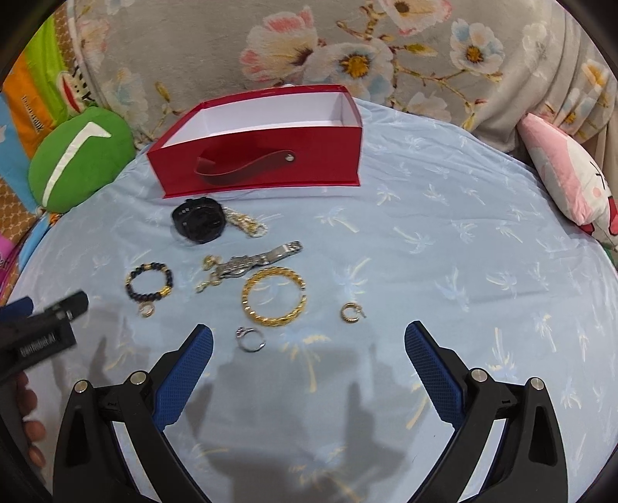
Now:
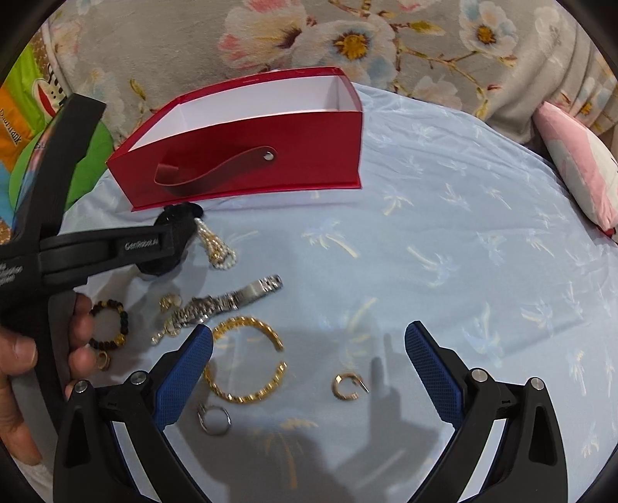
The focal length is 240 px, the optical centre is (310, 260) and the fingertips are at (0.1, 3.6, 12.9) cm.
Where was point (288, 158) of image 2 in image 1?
[303, 160]
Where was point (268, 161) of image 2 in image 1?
[289, 161]
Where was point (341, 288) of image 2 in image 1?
[345, 251]
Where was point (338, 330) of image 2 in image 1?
[343, 277]
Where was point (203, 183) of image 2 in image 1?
[236, 176]
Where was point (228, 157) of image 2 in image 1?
[258, 156]
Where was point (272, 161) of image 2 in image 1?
[292, 162]
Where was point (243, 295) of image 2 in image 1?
[272, 255]
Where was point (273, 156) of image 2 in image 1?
[293, 158]
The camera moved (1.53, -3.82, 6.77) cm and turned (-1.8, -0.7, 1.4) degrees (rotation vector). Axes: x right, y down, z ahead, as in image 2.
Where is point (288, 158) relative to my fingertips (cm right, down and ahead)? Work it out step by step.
In image 1: (303, 160)
Lens distortion: too large to triangulate
Depth ≈ 23.1 cm
Right of the camera ≈ -2.3 cm
Down from the camera ≈ -10.5 cm
Offset = (right, down, depth) - fingertips = (-2.3, -10.5, 23.1) - (0.1, 3.6, 12.9) = (-2.4, -14.1, 10.2) cm
If I closed now, would that point be between the fingertips? no
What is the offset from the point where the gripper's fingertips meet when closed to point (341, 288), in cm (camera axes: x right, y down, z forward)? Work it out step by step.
In image 1: (345, 251)
Lens distortion: small
Corrected for the turn = (345, 251) rotated by (1.8, 0.7, -1.4) degrees = (348, 243)
Shift in y = 243 - 288 = -45 px
Pixels from centre = 243 - 260 = -17 px
Depth = (focal length · move down - pixels from centre · move ahead) / shift = (240 · (-3.82) - (-17) · 6.77) / (-45) = (-916.8 - (-115.09)) / (-45) = -801.71 / (-45) = 17.8 cm
Right of the camera = (x - centre x) · depth / focal length = (341 - 310) · 17.8 / 240 = 2.3 cm
Down from the camera = (y - centre y) · depth / focal length = (288 - 260) · 17.8 / 240 = 2.1 cm
Offset = (right, down, depth) - fingertips = (2.3, 2.1, 17.8) - (0.1, 3.6, 12.9) = (2.2, -1.5, 4.9) cm
If I closed now, would that point be between the fingertips? no
